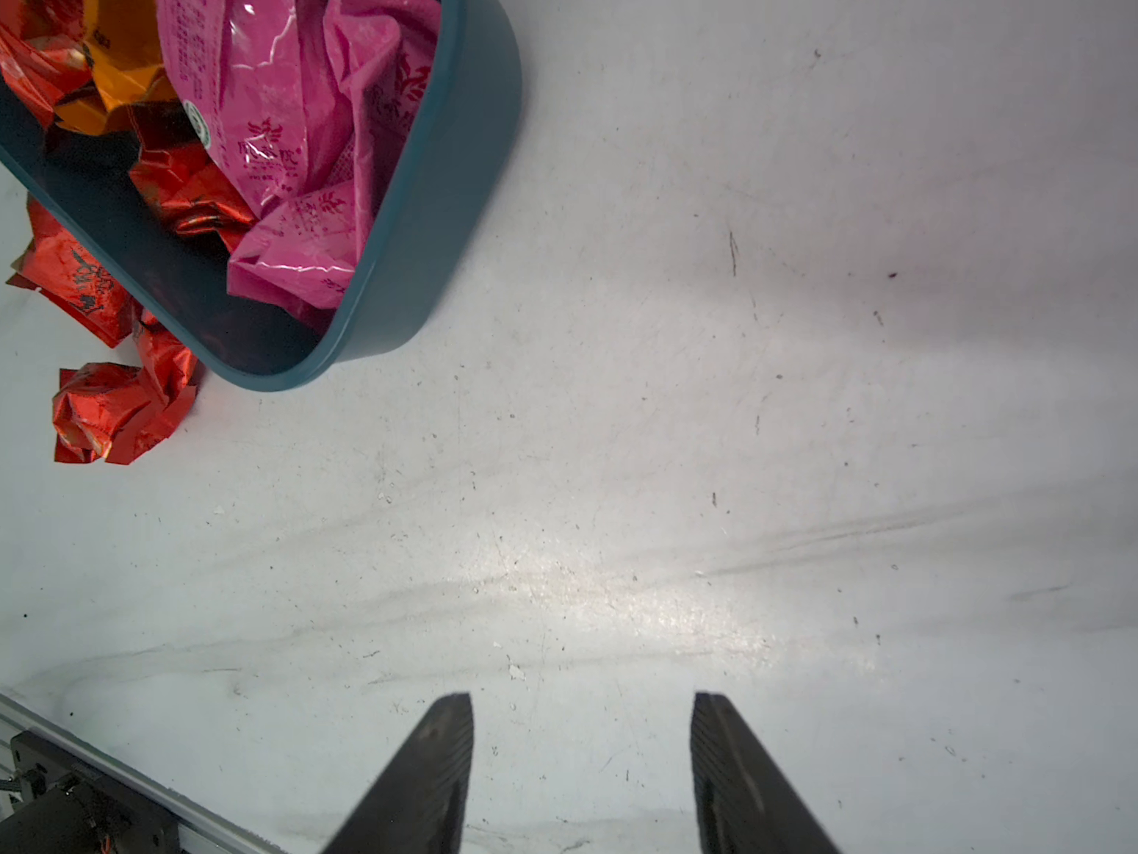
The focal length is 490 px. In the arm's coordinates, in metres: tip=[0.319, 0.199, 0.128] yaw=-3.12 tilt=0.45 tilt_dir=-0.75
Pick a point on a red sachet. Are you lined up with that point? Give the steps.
Red sachet: at (59, 267)
Spot straight below the gripper: (680, 533)
Offset right in the picture ~ -0.303 m
Offset up in the picture ~ 0.104 m
Picture right, in the arm's axes = (cos(yaw), sin(yaw)) = (cos(-3.12), sin(-3.12)) = (-1.000, -0.022)
Picture up, in the arm's axes = (-sin(yaw), cos(yaw)) = (0.022, -1.000)
Move = offset right * picture right + offset up * picture up = -0.303 * (-1.000, -0.022) + 0.104 * (0.022, -1.000) = (0.305, -0.097) m
New position = tip + move = (0.319, 0.199) + (0.305, -0.097) = (0.624, 0.102) m
Length of the move = sqrt(0.305**2 + (-0.097)**2) = 0.320 m
Lined up (within 0.02 m)? 0.320 >= 0.02, so no
